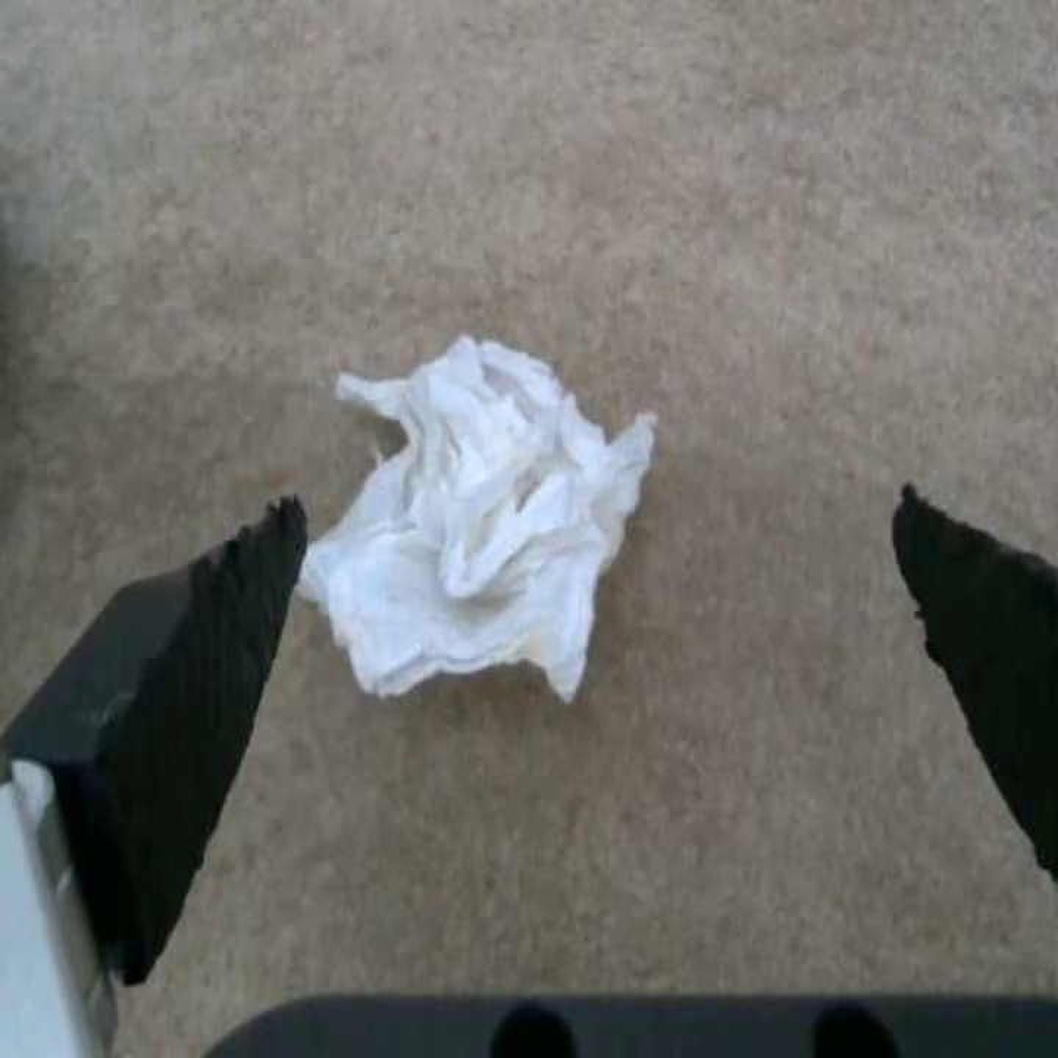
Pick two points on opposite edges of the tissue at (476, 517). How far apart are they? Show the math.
True size ≈ 9.0 cm
Endpoints: (447, 673), (508, 349)
Apparent size = √((508 − 447)² + (673 − 349)²) = 330 px
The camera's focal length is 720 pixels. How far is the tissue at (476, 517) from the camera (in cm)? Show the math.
Depth = focal length × true size / apparent size = 720 × 9.0 / 330 = 19.6 cm
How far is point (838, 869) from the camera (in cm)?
17.8
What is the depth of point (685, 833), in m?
0.187
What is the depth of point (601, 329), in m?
0.259
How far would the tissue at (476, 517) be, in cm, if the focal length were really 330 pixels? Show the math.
Depth = focal length × true size / apparent size = 330 × 9.0 / 330 = 9.0 cm
